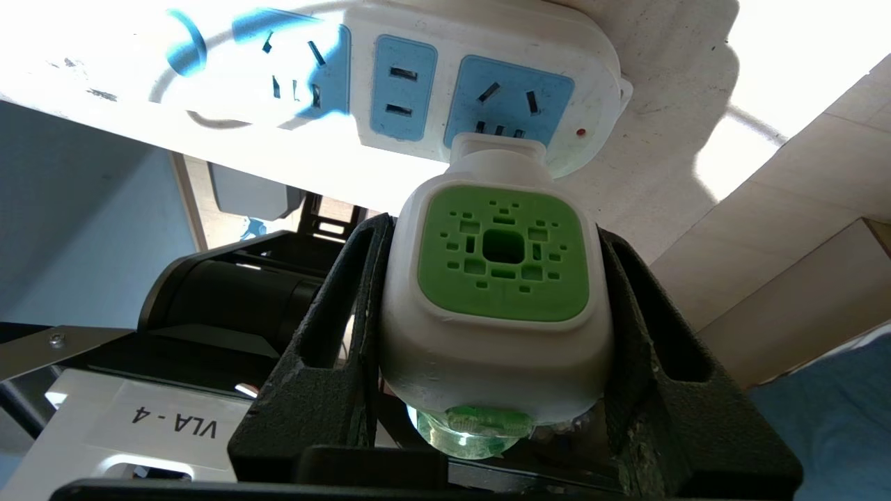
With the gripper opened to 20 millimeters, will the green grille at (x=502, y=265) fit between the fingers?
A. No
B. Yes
A
